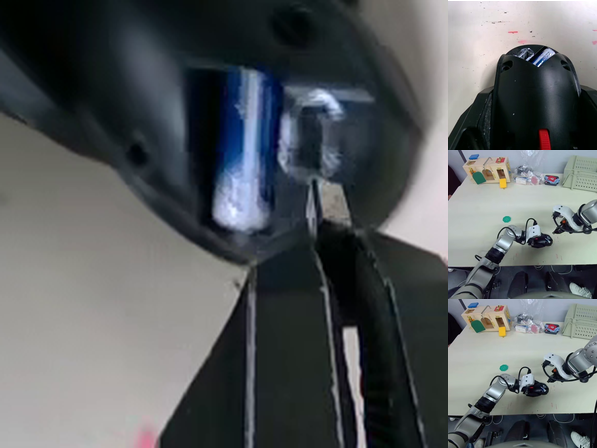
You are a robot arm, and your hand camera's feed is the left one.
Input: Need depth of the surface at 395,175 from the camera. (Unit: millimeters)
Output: Roughly 171 millimeters from the viewpoint.
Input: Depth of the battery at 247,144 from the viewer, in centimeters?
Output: 16.5 centimeters from the camera.
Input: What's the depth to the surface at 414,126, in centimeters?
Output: The camera is 16.9 centimeters from the surface at 414,126.
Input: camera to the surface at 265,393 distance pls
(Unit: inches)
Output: Its depth is about 2.6 inches.
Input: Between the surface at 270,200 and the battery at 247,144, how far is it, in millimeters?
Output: My estimate is 13 millimeters.
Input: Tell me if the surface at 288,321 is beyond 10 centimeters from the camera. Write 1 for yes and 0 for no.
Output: 0
